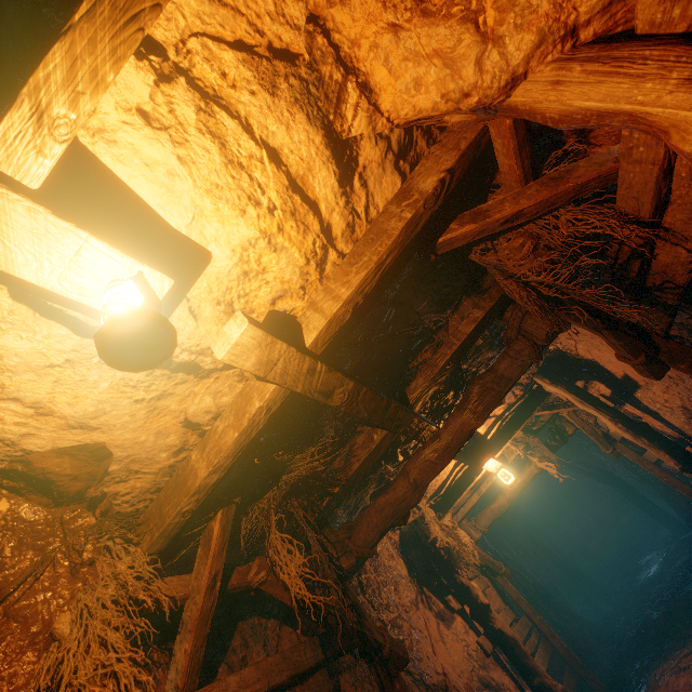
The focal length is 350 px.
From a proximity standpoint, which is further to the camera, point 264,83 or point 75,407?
point 75,407

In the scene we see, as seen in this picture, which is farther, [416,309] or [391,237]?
[416,309]

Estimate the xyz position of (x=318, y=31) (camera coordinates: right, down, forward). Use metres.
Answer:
(-0.15, -1.68, 1.85)

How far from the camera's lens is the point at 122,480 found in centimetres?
270

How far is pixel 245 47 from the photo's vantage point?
1.75 m

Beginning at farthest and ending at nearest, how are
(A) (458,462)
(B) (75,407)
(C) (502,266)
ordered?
(A) (458,462) > (C) (502,266) > (B) (75,407)

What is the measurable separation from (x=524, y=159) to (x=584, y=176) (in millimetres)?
391

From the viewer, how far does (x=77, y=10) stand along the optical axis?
42.2 inches

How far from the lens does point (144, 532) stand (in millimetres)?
2600

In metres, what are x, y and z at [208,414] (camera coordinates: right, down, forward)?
(-1.12, 0.56, 2.80)

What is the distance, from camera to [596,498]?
18.5 m

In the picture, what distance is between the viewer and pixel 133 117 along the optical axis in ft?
5.28

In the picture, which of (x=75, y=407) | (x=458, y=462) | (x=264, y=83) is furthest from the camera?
(x=458, y=462)

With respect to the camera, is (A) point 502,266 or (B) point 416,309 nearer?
(A) point 502,266

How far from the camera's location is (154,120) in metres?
1.65

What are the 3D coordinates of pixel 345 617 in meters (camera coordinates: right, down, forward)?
(-0.01, 2.71, 3.45)

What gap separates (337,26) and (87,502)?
342 cm

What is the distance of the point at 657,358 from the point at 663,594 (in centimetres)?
1080

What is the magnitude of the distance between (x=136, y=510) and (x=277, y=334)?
2.08m

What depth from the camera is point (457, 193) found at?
105 inches

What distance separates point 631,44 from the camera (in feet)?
4.67

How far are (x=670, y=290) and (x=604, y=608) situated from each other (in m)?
16.9

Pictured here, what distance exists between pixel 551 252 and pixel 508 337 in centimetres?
143
